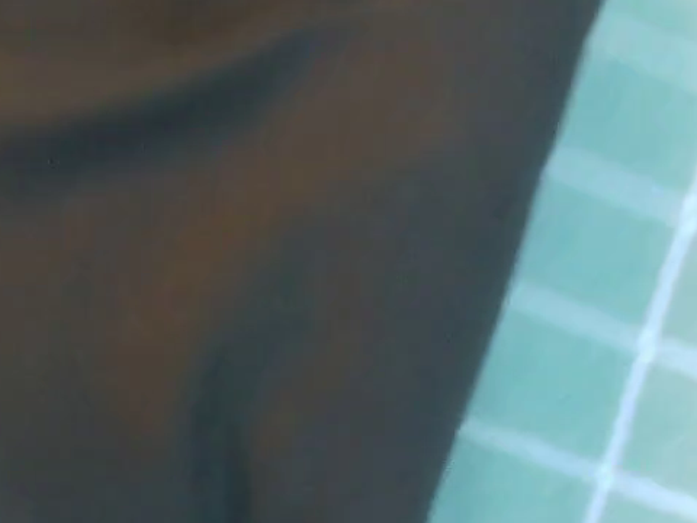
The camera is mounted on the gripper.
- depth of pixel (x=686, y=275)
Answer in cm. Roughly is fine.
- 39 cm, roughly.
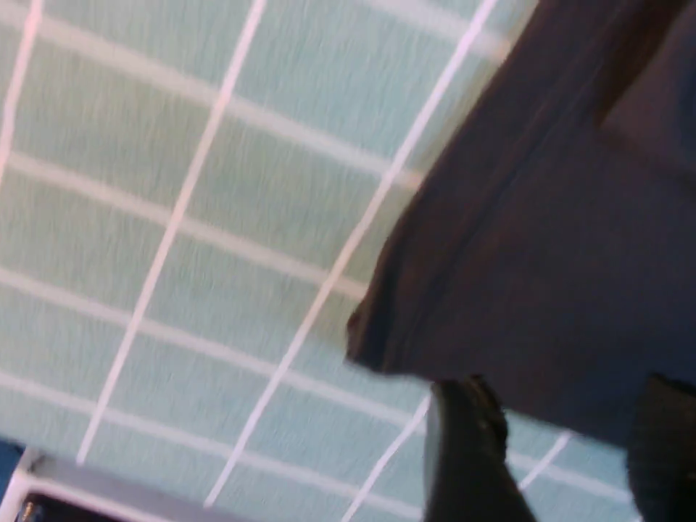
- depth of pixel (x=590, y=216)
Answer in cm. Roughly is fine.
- 18 cm, roughly.
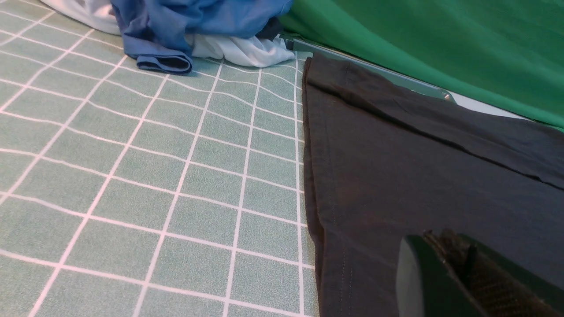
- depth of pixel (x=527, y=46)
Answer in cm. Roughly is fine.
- 65 cm, roughly.
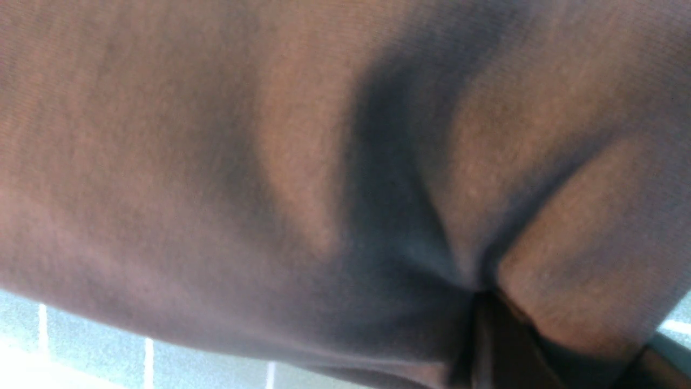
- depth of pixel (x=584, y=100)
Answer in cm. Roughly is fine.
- 9 cm, roughly.
